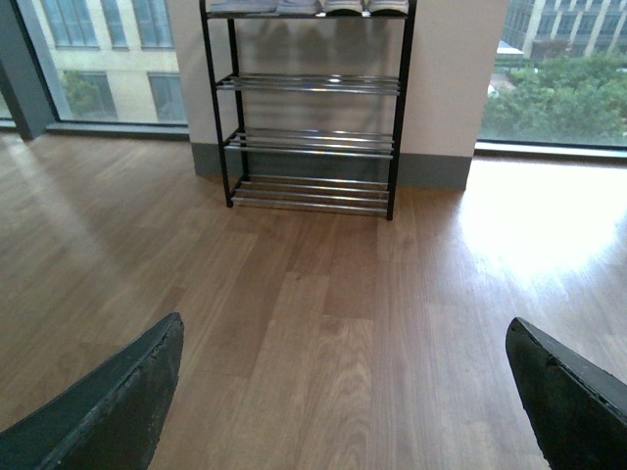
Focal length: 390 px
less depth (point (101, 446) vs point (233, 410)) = point (101, 446)
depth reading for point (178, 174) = 138 centimeters
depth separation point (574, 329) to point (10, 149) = 81 centimeters
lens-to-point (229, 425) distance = 62 centimeters
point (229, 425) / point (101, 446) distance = 62 centimeters
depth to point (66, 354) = 74 centimeters
